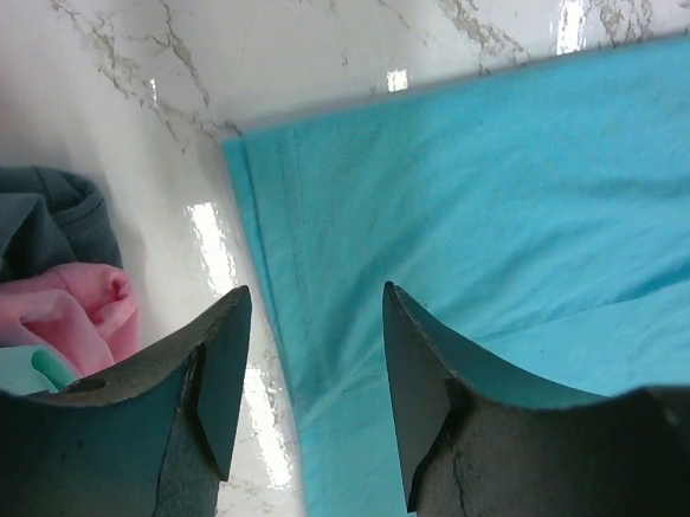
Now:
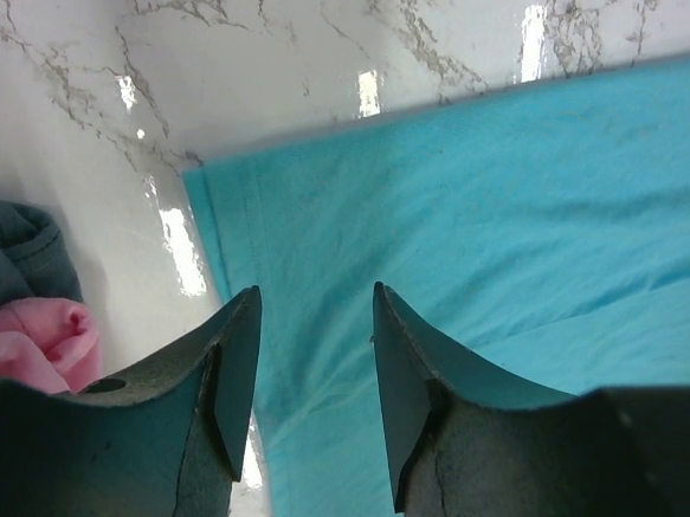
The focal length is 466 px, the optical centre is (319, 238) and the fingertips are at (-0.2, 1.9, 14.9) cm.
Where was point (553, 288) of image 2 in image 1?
[597, 271]
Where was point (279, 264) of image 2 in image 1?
[316, 237]
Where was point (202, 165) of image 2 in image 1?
[241, 135]
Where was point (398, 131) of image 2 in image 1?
[437, 103]
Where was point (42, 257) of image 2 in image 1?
[86, 223]
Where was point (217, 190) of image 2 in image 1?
[255, 161]
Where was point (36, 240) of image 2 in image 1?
[80, 206]
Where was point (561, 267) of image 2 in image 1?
[606, 249]
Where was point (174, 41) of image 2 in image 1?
[216, 10]
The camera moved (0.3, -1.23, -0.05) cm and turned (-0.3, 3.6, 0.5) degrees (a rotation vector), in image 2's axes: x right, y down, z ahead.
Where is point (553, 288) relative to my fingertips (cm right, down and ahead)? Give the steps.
Same point in image 1: (597, 271)
Lens distortion: small
Without the rotation = (597, 271) rotated by (0.3, -3.6, -0.5) degrees = (559, 265)
Parallax in y = 265 − 288 = -23 px
Pixels from centre = 265 − 238 = 27 px
Depth = (focal length × move down − pixels from centre × move ahead) ÷ parallax = (466 × (-1.23) − 27 × (-0.05)) ÷ (-23) = (-573.18 − (-1.35)) ÷ (-23) = -571.83 ÷ (-23) = 24.9 cm
Right of the camera = (x − centre x) × depth ÷ focal length = (553 − 319) × 24.9 ÷ 466 = 12.5 cm
Down from the camera = (y − centre y) × depth ÷ focal length = (288 − 238) × 24.9 ÷ 466 = 2.7 cm
From the fingertips = (right, down, depth) − fingertips = (12.5, 2.7, 24.9) − (-0.2, 1.9, 14.9) = (12.7, 0.8, 10.0) cm
Between the fingers? no
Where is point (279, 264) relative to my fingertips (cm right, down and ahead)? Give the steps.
Same point in image 1: (316, 237)
Lens distortion: small
Without the rotation = (316, 237) rotated by (0.3, -3.6, -0.5) degrees = (287, 235)
Parallax in y = 235 − 264 = -29 px
Pixels from centre = 235 − 238 = -3 px
Depth = (focal length × move down − pixels from centre × move ahead) ÷ parallax = (466 × (-1.23) − (-3) × (-0.05)) ÷ (-29) = (-573.18 − 0.15) ÷ (-29) = -573.33 ÷ (-29) = 19.8 cm
Right of the camera = (x − centre x) × depth ÷ focal length = (279 − 319) × 19.8 ÷ 466 = -1.7 cm
Down from the camera = (y − centre y) × depth ÷ focal length = (264 − 238) × 19.8 ÷ 466 = 1.1 cm
From the fingertips = (right, down, depth) − fingertips = (-1.7, 1.1, 19.8) − (-0.2, 1.9, 14.9) = (-1.5, -0.8, 4.9) cm
Between the fingers? no
